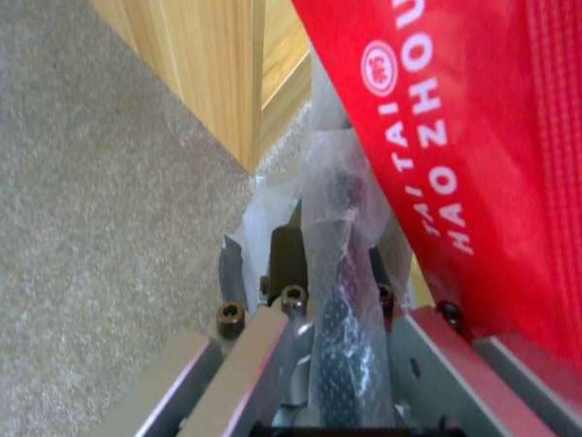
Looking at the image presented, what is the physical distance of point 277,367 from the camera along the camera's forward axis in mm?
85

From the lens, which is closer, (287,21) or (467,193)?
(467,193)

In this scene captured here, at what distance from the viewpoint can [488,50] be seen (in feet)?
0.223

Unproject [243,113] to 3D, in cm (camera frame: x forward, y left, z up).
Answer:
(32.7, 4.8, 8.0)

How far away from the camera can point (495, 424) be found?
63mm

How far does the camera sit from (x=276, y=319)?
0.090 m

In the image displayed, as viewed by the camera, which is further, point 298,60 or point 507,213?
point 298,60

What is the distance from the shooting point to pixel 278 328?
87mm

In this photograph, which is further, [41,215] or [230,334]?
[41,215]

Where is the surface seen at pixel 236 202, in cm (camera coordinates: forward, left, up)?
(38.7, 6.6, 1.4)

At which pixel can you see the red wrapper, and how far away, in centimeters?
[482, 150], 7.8 centimeters

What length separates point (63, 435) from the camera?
294 millimetres

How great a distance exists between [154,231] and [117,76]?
0.580 ft

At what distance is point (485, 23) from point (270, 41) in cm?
30.3

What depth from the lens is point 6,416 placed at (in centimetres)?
29.3

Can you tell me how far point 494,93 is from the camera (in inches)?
2.79

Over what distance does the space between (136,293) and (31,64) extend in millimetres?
279

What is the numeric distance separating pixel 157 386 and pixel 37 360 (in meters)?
0.335
